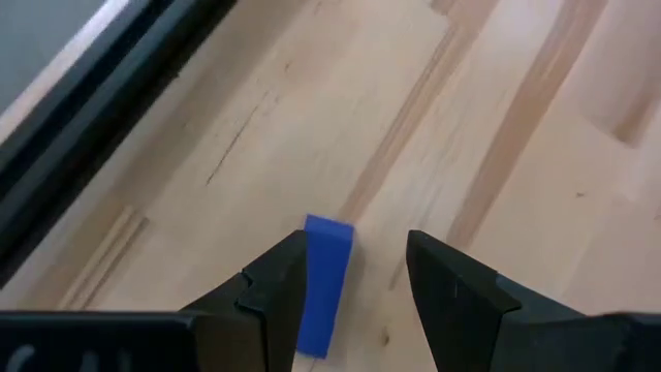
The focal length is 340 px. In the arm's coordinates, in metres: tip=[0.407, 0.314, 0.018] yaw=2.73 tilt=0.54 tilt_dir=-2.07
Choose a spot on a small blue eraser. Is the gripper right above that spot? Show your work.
Small blue eraser: at (327, 271)
Spot straight below the gripper: (356, 247)
Error right in the image ≈ -0.012 m
Error up in the image ≈ -0.008 m
Image right, in the arm's axes = (cos(yaw), sin(yaw)) = (cos(2.73), sin(2.73)) = (-0.916, 0.400)
Image up, in the arm's axes = (-sin(yaw), cos(yaw)) = (-0.400, -0.916)
Move = error right * image right + error up * image up = -0.012 * (-0.916, 0.400) + (-0.008) * (-0.400, -0.916) = (0.014, 0.003) m
Target = tip + move = (0.407, 0.314) + (0.014, 0.003) = (0.421, 0.317) m
Length of the move = sqrt(0.014^2 + 0.003^2) = 0.014 m
Lined up (within 0.02 m)? 0.014 < 0.02, so yes
